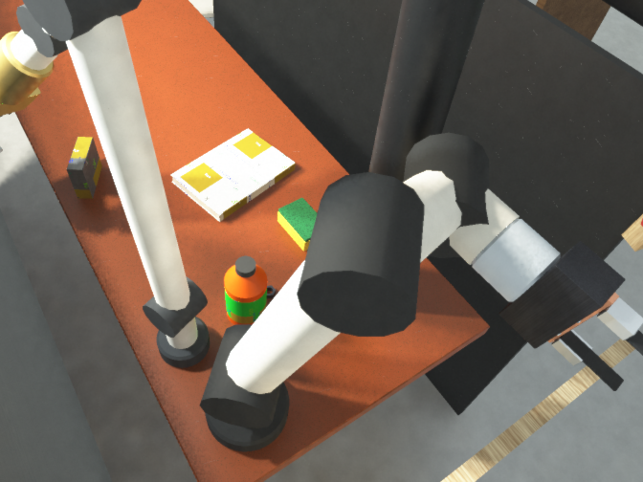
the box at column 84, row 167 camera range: 91.7 centimeters
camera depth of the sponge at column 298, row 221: 94.0 centimeters
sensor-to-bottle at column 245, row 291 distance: 76.0 centimeters
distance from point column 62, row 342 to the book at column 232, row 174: 111.8 centimeters
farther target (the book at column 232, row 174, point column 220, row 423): The book at column 232, row 174
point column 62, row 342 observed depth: 174.4 centimeters
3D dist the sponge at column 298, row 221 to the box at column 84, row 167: 39.1 centimeters
